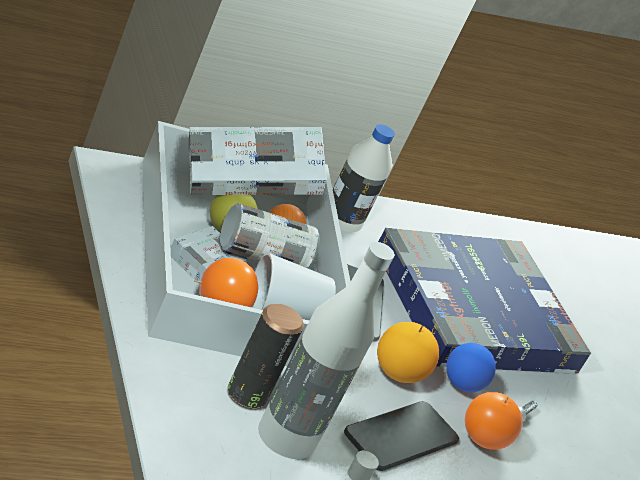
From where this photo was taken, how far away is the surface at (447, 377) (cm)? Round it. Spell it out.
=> Two hundred thirteen centimetres.
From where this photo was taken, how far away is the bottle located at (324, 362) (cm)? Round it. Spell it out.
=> One hundred eighty centimetres.
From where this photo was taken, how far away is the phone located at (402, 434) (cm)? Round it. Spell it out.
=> One hundred ninety-nine centimetres.
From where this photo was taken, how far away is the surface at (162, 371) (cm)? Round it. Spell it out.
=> One hundred ninety-two centimetres.
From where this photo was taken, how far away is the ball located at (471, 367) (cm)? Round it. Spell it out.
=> Two hundred eight centimetres.
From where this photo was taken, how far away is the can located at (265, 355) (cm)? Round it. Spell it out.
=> One hundred eighty-eight centimetres.
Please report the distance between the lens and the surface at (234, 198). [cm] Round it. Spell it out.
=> Two hundred sixteen centimetres.
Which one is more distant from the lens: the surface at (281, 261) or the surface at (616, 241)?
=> The surface at (616, 241).
